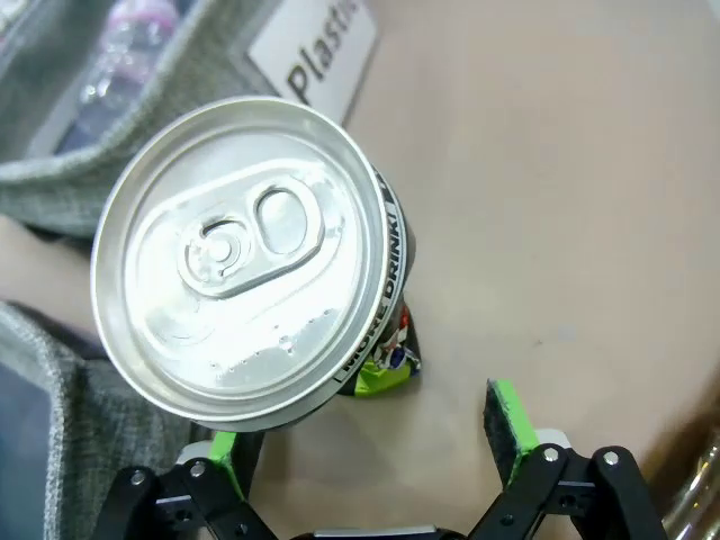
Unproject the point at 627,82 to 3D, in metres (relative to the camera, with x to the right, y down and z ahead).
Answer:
(0.184, -0.134, 0.218)

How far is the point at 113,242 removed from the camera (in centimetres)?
6.5

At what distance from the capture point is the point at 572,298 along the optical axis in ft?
0.577

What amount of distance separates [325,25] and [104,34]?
0.239 metres

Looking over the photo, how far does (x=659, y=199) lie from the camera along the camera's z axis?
0.188 m

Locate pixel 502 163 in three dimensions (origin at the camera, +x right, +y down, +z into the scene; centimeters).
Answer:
(7.5, -6.0, 20.4)

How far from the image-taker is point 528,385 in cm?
16.6

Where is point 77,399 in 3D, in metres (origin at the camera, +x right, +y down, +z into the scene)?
(-0.083, 0.036, 0.097)

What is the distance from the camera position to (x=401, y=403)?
6.65 inches

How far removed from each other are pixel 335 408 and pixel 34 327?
12.3cm

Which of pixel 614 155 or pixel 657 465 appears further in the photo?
pixel 614 155

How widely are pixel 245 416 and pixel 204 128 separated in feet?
0.160

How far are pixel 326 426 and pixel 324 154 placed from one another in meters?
0.136

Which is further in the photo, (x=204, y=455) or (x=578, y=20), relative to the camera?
(x=578, y=20)

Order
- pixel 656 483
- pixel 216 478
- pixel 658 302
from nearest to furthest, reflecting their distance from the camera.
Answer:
pixel 216 478, pixel 656 483, pixel 658 302

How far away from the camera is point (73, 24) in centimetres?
22.8

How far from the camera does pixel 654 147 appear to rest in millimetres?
200

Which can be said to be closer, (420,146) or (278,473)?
(278,473)

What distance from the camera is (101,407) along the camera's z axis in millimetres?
106

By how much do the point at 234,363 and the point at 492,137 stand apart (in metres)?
0.200

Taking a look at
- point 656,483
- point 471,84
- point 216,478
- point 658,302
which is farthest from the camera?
point 471,84

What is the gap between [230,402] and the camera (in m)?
0.055

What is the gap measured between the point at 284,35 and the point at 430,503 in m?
0.216
